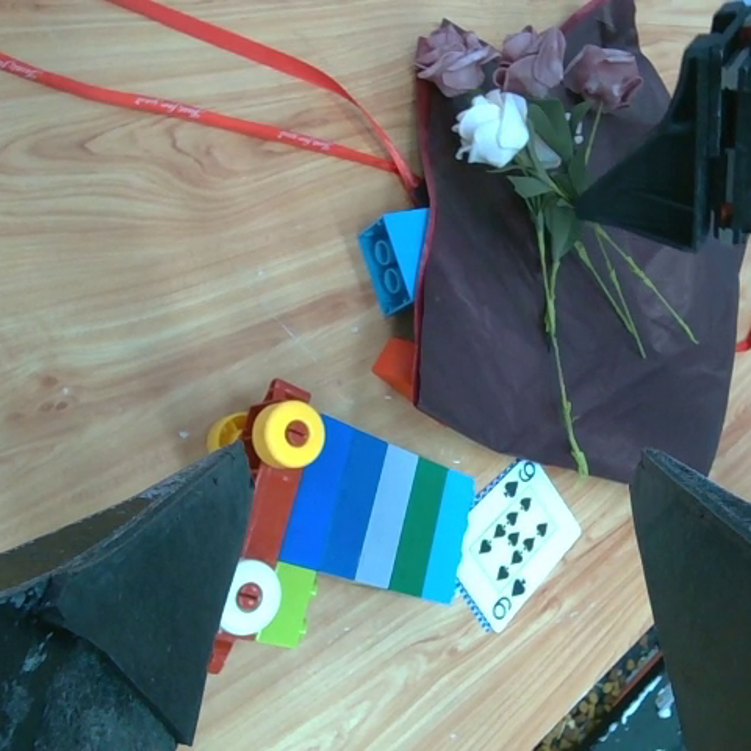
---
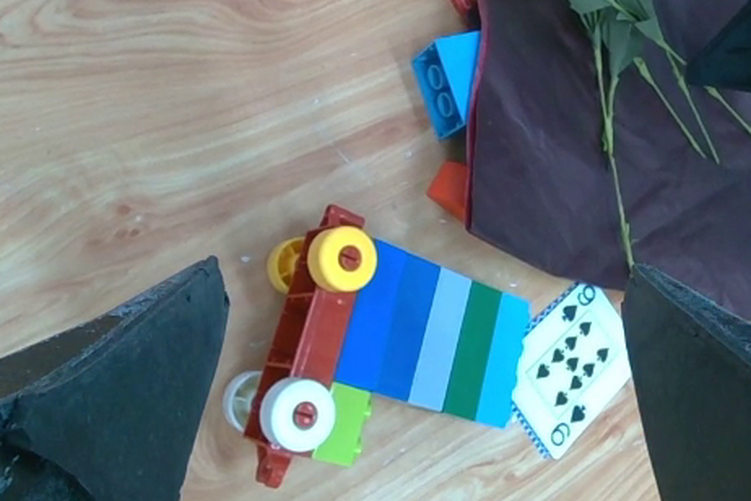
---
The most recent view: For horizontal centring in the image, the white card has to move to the left.
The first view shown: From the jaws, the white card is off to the right as seen in the photo.
